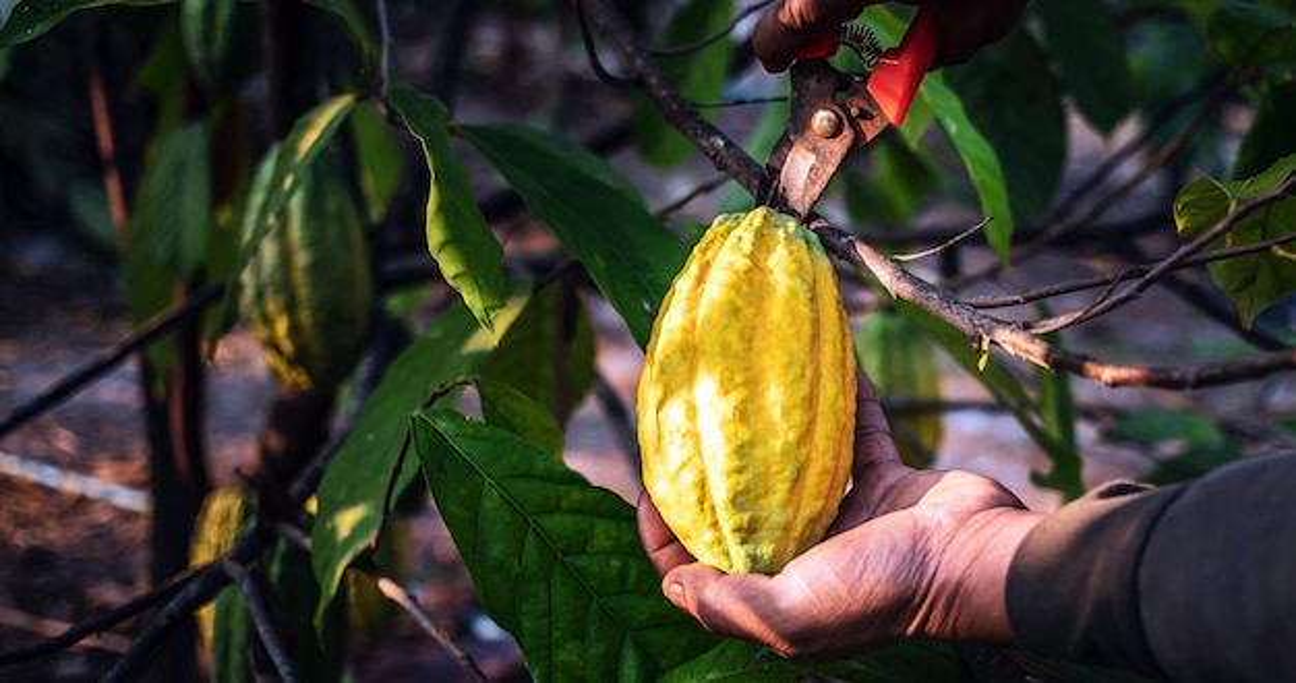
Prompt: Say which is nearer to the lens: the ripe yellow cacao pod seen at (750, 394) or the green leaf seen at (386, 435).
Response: The ripe yellow cacao pod, I think.

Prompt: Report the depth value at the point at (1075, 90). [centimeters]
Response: Looks like 153.0cm.

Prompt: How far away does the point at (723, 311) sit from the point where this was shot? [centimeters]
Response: Roughly 90.2cm from the viewpoint.

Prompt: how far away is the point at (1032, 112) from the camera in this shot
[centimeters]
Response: 152.4cm.

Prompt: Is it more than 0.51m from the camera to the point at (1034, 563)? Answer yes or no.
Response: yes

